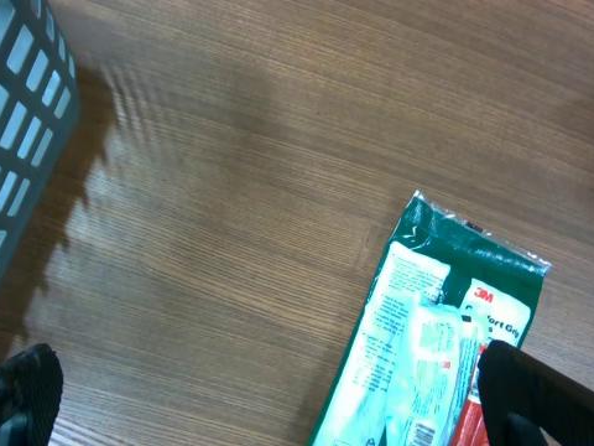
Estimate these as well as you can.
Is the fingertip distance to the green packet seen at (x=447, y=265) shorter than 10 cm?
No
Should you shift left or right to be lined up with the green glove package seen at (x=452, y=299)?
Right
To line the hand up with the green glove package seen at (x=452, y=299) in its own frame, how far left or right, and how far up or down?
Right: 0.144 m, down: 0.121 m
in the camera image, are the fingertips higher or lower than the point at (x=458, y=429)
Higher
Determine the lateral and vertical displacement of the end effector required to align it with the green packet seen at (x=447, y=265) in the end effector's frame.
Right: 0.143 m, down: 0.100 m
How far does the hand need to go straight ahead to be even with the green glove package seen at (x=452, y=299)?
About 0.188 m
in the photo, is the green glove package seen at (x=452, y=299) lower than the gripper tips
No
